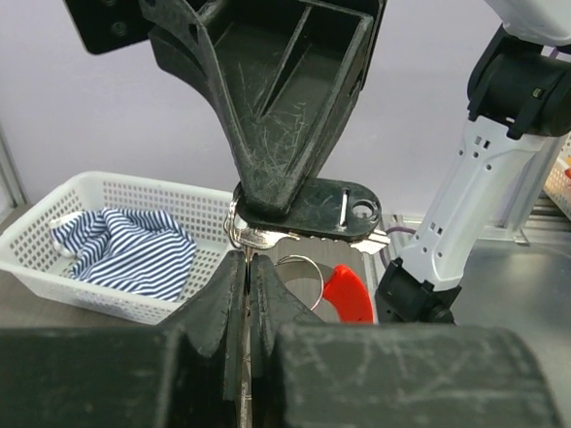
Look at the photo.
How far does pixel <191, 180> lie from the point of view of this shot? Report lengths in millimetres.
It's roughly 835 millimetres from the lens.

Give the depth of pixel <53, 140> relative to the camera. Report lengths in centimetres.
Roughly 79.3 centimetres.

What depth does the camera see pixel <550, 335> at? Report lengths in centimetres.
64.8 centimetres or so.

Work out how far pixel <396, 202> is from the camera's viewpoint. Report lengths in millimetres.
Close to 852 millimetres.

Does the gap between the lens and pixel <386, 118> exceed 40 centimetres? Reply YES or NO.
YES.

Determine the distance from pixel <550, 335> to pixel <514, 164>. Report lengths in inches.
~14.0 inches

